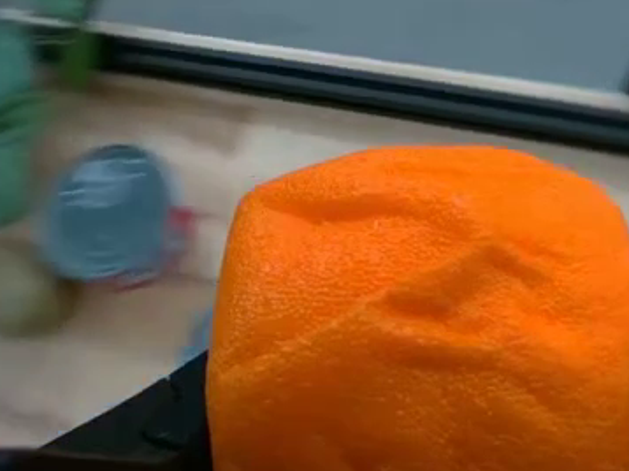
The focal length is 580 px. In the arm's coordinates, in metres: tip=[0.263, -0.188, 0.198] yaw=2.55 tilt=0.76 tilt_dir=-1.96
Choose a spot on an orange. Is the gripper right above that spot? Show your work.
Orange: pixel (431, 355)
Where the gripper would land: (448, 334)
Error right in the picture ≈ 0.001 m
Error up in the picture ≈ -0.011 m
Picture right, in the arm's axes = (cos(yaw), sin(yaw)) = (cos(2.55), sin(2.55)) = (-0.830, 0.558)
Picture up, in the arm's axes = (-sin(yaw), cos(yaw)) = (-0.558, -0.830)
Move = error right × picture right + error up × picture up = 0.001 × (-0.830, 0.558) + (-0.011) × (-0.558, -0.830) = (0.005, 0.010) m
Target = tip + move = (0.263, -0.188) + (0.005, 0.010) = (0.268, -0.178) m
Distance to move = √(0.005² + 0.010²) = 0.011 m
Lined up (within 0.02 m)? 0.011 < 0.02, so yes
